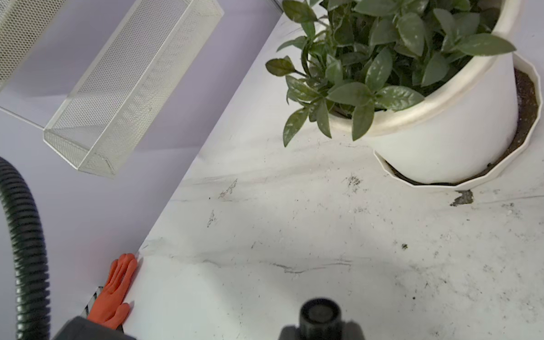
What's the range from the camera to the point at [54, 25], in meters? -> 0.544 m.
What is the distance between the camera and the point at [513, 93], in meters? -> 0.220 m.
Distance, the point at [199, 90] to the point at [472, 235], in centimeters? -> 59.4 cm.
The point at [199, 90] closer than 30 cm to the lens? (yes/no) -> No.
